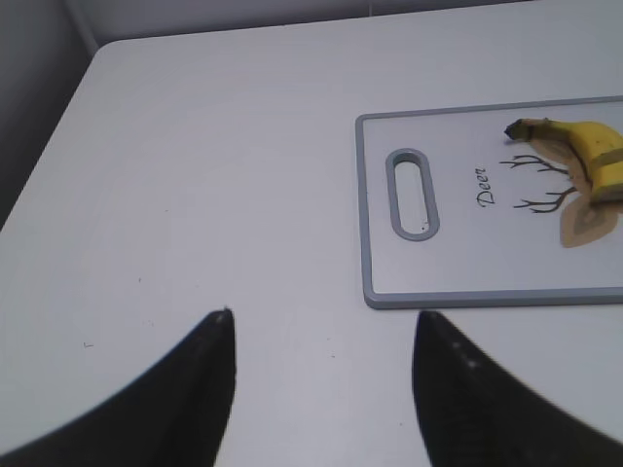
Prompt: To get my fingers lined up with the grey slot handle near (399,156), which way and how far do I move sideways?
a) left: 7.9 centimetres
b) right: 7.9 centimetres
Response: b) right: 7.9 centimetres

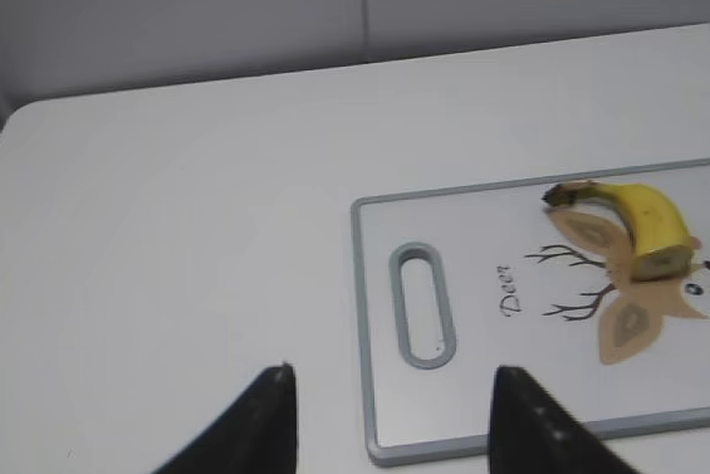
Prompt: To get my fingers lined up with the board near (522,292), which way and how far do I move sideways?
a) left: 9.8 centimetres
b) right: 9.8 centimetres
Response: b) right: 9.8 centimetres

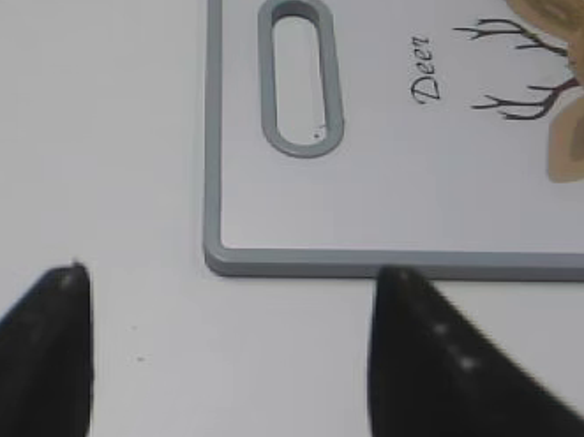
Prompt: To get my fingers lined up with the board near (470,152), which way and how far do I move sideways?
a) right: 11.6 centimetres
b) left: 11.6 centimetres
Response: a) right: 11.6 centimetres

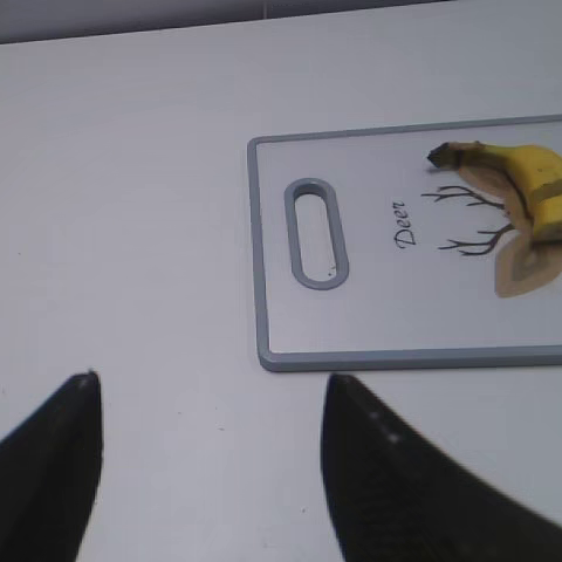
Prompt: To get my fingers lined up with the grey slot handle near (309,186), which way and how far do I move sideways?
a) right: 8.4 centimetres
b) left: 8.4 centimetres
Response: a) right: 8.4 centimetres

